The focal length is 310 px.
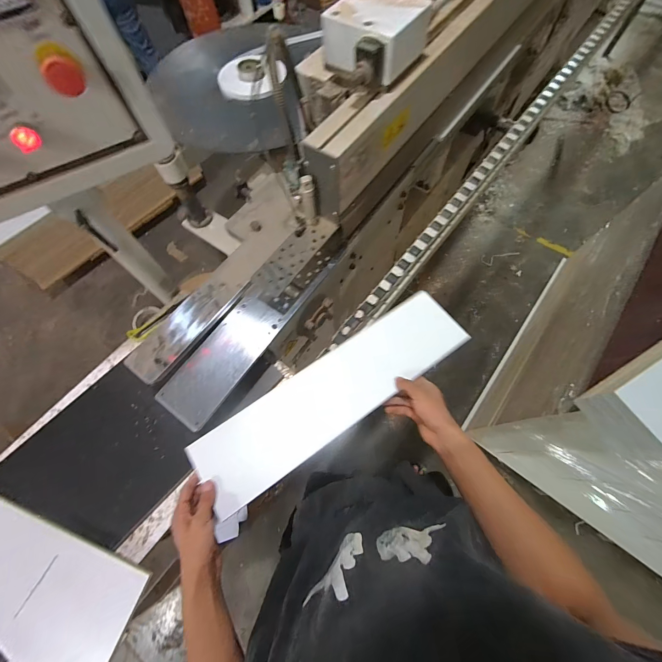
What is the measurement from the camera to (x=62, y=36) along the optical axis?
13.90 inches

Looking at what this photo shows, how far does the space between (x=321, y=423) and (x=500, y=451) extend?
38.56 inches

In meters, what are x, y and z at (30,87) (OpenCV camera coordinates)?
(-0.367, -0.297, 0.375)

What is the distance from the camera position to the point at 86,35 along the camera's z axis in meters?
0.364

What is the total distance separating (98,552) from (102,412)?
11.20 inches

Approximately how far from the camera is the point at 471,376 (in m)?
1.498

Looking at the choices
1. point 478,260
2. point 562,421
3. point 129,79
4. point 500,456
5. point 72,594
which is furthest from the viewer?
point 478,260

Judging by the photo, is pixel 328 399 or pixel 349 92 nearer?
pixel 328 399

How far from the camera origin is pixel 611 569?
1137mm

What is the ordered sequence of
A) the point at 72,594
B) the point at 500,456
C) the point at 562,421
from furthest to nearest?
1. the point at 500,456
2. the point at 562,421
3. the point at 72,594

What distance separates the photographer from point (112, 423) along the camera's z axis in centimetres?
70.4

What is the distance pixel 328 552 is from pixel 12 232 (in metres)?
2.167

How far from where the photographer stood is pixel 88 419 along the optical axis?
71.6 cm

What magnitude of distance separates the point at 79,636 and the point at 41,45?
0.881 metres

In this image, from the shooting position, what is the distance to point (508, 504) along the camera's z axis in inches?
16.50

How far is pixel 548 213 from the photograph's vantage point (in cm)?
176.5

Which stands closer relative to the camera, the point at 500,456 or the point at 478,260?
the point at 500,456

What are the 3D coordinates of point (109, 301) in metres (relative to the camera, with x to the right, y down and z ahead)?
(-1.303, -0.175, 1.811)

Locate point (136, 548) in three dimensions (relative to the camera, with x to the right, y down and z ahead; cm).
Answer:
(-38.7, 43.2, 61.0)

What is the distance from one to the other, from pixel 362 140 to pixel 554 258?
5.490 ft

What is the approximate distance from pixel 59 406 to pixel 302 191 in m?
0.746

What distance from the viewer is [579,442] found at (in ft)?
2.579

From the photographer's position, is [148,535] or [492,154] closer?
[148,535]
